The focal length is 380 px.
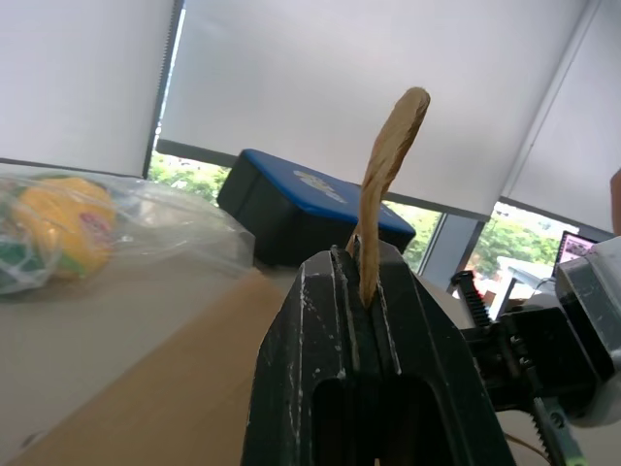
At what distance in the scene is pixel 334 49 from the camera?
0.856 meters

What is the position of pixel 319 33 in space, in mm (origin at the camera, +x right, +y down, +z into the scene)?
(19, -439, 825)

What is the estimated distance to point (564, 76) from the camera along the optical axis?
135.2 cm

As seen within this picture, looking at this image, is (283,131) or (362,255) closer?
(362,255)

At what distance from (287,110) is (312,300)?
84.3cm

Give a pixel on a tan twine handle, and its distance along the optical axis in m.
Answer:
[385, 174], 0.069 m

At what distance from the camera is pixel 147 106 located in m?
0.703

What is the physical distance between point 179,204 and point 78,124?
11.64 inches

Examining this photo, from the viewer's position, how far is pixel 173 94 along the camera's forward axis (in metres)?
0.719

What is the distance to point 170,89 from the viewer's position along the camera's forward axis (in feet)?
2.339

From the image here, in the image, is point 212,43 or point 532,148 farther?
point 532,148

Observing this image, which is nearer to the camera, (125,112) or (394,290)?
(394,290)

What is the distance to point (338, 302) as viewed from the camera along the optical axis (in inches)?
2.59

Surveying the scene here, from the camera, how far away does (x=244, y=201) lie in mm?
618

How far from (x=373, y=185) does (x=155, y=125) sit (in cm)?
75.3

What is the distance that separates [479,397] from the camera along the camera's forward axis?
2.19 inches

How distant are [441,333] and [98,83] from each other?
2.459 feet

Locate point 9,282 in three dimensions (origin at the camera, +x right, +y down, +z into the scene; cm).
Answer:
(-27.1, 4.2, 33.8)
